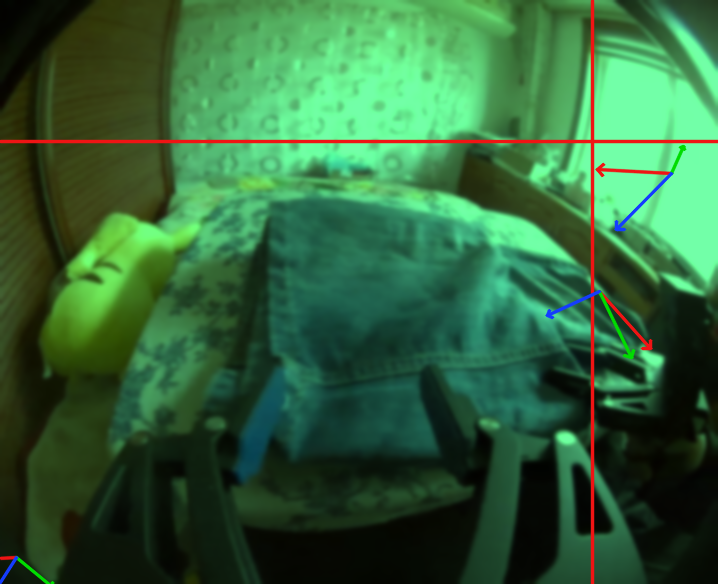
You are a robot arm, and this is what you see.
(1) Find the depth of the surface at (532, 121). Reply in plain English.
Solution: Approximately 1.44 m.
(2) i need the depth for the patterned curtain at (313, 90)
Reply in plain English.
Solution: Around 1.47 m.
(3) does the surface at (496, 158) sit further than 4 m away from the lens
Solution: no
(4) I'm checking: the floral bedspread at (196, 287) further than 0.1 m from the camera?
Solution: yes
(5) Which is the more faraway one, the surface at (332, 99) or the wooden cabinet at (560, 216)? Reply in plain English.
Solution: Farther: the surface at (332, 99)
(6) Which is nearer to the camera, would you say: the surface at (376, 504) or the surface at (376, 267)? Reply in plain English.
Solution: The nearer one is the surface at (376, 504).
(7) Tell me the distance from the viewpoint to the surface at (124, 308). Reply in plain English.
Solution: The camera is 0.32 m from the surface at (124, 308).
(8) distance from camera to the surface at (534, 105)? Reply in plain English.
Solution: Roughly 1.36 m.
